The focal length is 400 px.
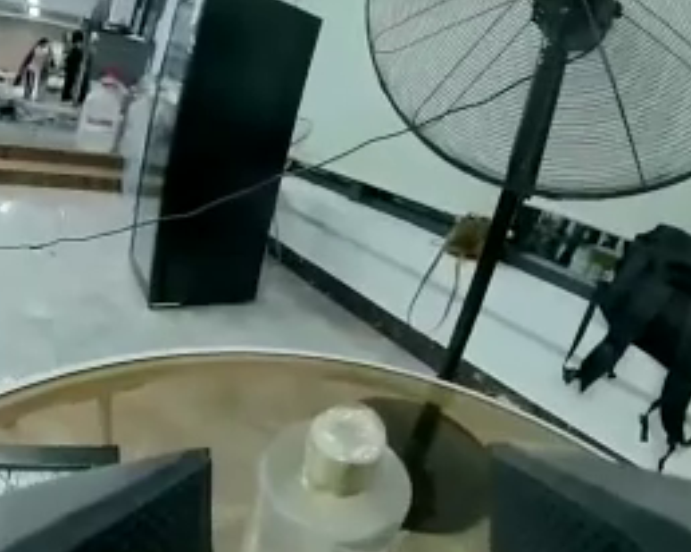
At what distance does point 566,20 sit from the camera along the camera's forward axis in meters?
0.557

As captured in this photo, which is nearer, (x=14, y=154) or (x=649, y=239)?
(x=649, y=239)

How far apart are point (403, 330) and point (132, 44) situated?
128.09 inches

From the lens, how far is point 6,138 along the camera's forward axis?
2244 mm

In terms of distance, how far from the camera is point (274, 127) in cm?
126.5

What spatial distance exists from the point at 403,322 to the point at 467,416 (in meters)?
1.144

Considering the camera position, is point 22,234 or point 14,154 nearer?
point 22,234

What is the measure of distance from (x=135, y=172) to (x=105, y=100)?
827 mm

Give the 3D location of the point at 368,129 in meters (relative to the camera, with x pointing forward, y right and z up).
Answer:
(1.844, 0.107, 0.698)

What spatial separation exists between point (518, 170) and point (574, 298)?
2.602ft

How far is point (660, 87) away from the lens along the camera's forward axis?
19.53 inches

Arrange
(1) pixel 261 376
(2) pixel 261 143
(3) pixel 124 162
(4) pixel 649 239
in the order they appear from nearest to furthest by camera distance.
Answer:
(1) pixel 261 376 < (4) pixel 649 239 < (2) pixel 261 143 < (3) pixel 124 162

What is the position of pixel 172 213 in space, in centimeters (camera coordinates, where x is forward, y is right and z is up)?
(118.6, -53.5, 18.9)

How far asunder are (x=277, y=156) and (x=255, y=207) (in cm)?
19.0

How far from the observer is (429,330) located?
1.431 meters

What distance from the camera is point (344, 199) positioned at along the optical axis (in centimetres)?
197.7

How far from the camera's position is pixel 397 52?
731 mm

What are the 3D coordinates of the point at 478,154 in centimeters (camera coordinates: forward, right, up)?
(66.8, 23.4, 21.4)

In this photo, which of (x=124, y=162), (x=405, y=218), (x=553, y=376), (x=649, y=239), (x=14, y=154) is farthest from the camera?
(x=124, y=162)

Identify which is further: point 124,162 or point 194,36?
point 124,162

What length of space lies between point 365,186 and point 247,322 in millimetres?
949

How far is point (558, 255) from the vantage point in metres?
1.369

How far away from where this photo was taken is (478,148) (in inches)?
26.68
